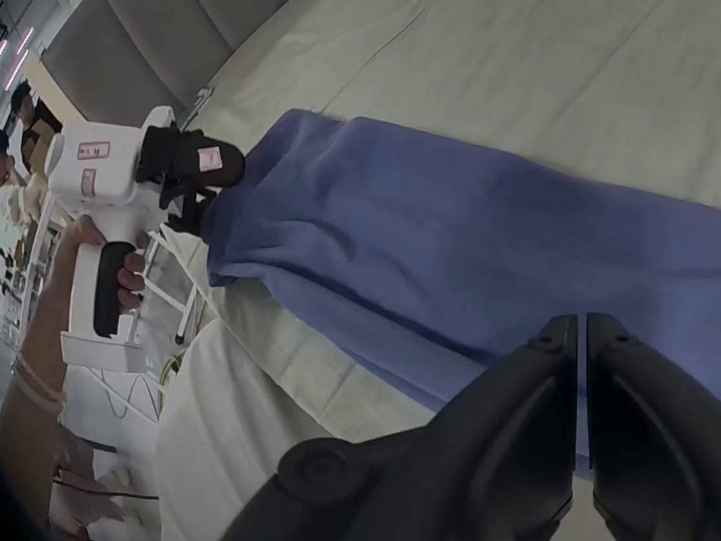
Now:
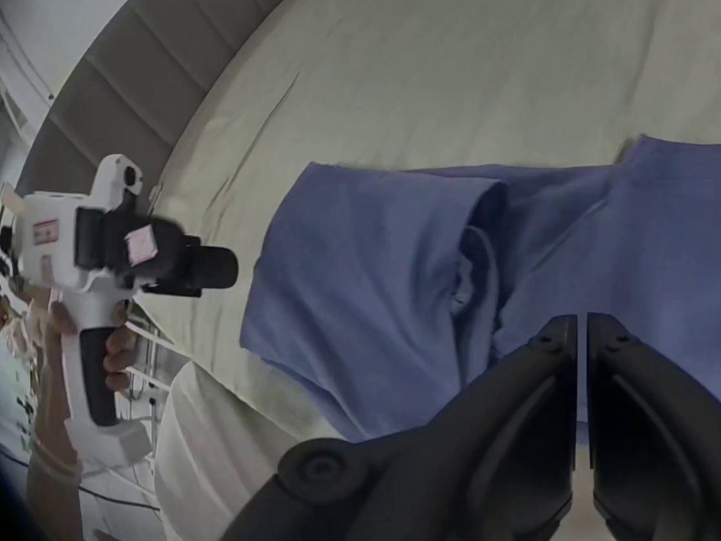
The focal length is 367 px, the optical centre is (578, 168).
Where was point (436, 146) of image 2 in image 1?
[651, 164]
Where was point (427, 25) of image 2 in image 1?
[609, 5]
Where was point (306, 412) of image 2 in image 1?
hidden
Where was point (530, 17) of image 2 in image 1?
out of view
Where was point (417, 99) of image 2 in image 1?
[615, 93]
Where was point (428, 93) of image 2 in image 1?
[630, 91]
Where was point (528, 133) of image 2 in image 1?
out of view
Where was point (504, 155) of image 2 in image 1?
out of view
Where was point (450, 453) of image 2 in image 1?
on the gripper
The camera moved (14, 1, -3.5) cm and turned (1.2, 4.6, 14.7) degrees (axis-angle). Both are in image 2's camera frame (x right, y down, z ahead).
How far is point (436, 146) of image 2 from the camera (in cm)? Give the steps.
Match in image 1: (651, 164)
Lens distortion: too large to triangulate
Estimated depth ≈ 27.6 cm
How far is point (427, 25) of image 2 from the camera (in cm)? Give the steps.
Match in image 1: (609, 5)
Lens distortion: too large to triangulate
Estimated depth ≈ 38.9 cm
